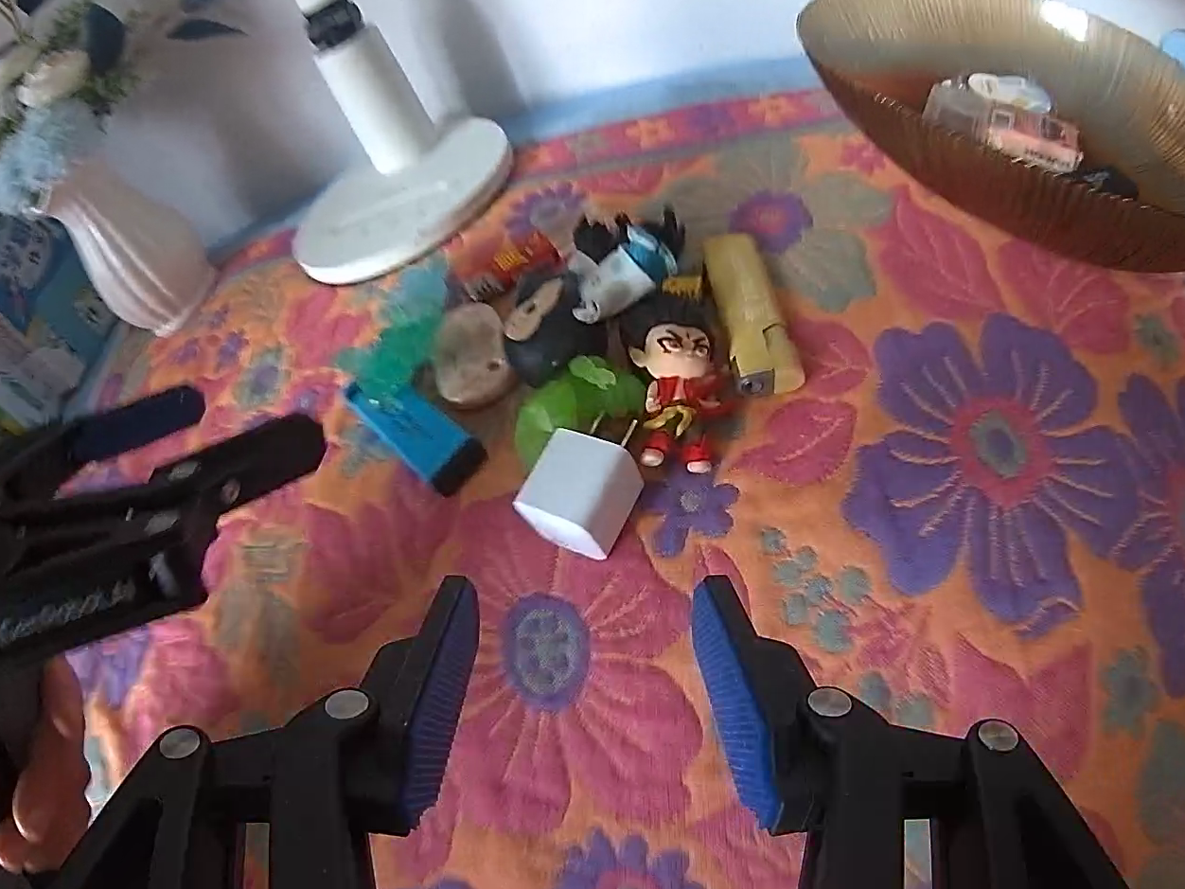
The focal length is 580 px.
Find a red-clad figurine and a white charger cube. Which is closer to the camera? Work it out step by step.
Red-clad figurine: pixel (680, 378), depth ~ 18.8 cm
White charger cube: pixel (578, 491), depth ~ 16.7 cm
Depths: 16.7 < 18.8
Closer: white charger cube
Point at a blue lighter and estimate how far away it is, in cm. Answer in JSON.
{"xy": [415, 439], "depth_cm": 21.6}
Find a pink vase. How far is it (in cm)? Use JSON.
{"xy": [129, 255], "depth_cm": 31.7}
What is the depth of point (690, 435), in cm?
18.3
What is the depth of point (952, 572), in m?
0.143
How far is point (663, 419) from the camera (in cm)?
18.0
